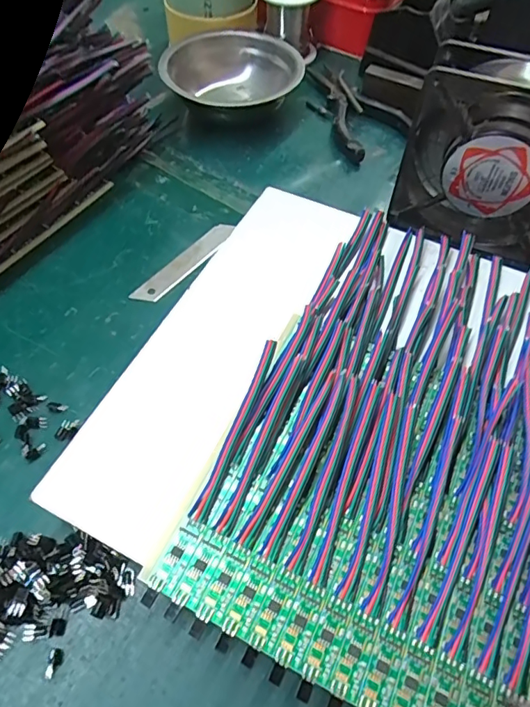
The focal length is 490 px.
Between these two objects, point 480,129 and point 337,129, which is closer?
point 480,129

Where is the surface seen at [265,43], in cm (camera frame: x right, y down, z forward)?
(0.0, -29.6, 46.6)

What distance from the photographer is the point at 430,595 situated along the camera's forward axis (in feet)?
0.693

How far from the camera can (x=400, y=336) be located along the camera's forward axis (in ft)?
0.936

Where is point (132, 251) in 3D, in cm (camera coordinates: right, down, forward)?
(-9.9, -7.6, 36.5)

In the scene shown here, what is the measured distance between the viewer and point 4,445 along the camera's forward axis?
28.0 centimetres

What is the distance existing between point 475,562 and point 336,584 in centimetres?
6.4

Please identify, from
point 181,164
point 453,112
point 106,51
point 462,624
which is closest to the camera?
point 462,624

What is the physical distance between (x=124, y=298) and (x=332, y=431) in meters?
0.180

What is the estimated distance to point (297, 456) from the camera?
0.244 m

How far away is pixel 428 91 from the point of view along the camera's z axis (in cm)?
30.0

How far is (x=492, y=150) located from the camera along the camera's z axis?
313 millimetres

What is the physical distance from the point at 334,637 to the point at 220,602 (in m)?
0.050

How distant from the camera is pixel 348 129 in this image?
0.439m

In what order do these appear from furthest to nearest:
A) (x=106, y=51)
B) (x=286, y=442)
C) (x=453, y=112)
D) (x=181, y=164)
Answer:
1. (x=181, y=164)
2. (x=106, y=51)
3. (x=453, y=112)
4. (x=286, y=442)

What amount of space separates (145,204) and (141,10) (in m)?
0.330

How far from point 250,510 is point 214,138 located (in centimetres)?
34.4

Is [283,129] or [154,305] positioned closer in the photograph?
[154,305]

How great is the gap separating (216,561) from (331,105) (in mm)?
414

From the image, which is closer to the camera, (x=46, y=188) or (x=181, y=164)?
(x=46, y=188)

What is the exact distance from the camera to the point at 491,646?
20.1cm

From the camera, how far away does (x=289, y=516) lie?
0.228 metres

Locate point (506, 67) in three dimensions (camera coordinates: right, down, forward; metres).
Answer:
(0.150, -0.178, 0.303)
